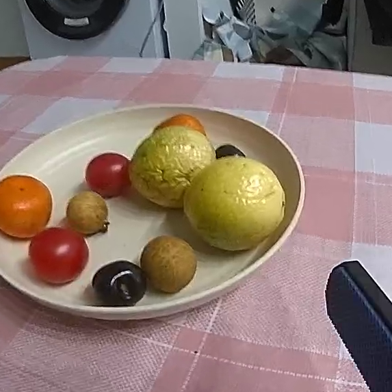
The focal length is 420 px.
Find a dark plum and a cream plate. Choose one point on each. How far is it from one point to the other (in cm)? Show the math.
Dark plum: at (118, 283), depth ≈ 19.1 cm
Cream plate: at (53, 150), depth ≈ 31.7 cm
Gap across the image ≈ 8.7 cm
Depth gap = 31.7 − 19.1 = 12.6 cm
Total distance = √(gap across the image² + depth gap²) = √(8.7² + 12.6²) = 15.3 cm
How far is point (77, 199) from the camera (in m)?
0.247
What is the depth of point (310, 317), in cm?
18.3
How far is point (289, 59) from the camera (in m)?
1.583
